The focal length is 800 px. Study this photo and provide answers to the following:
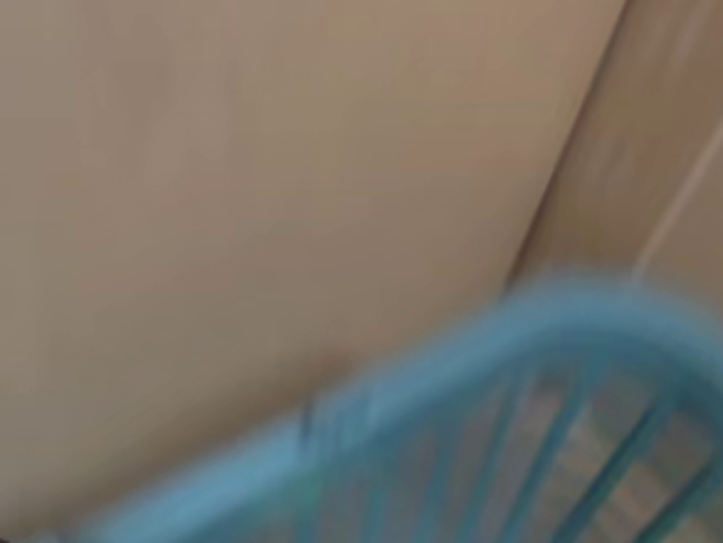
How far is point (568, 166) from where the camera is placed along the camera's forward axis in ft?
1.907

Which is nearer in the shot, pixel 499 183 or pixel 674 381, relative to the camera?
pixel 674 381

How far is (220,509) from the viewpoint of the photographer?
0.295 metres

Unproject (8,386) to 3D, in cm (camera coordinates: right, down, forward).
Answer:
(-16.6, 5.5, 38.2)

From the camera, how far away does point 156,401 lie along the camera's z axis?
0.453m

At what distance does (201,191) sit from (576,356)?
0.619 feet

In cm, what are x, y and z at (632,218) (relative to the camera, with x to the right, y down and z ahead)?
(18.9, -3.6, 55.0)

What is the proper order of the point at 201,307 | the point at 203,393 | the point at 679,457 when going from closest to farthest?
the point at 679,457 < the point at 201,307 < the point at 203,393

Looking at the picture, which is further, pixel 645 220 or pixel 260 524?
pixel 645 220

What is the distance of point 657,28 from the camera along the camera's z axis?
48.6 centimetres

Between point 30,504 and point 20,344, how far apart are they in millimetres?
120

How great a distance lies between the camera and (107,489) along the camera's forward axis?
1.554 feet

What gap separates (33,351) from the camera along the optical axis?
37.9 centimetres

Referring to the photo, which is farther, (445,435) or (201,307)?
(201,307)

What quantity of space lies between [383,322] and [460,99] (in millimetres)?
170

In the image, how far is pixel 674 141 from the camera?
1.651 ft

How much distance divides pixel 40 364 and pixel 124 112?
0.445 feet

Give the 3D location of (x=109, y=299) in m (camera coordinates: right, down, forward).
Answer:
(-0.120, 0.014, 0.390)

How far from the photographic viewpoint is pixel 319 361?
21.07 inches

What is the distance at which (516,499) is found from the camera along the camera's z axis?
42.4 centimetres

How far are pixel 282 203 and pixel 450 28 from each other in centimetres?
12.5

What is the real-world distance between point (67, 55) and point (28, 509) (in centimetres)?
26.6

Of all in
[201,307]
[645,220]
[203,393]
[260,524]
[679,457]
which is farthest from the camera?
[645,220]
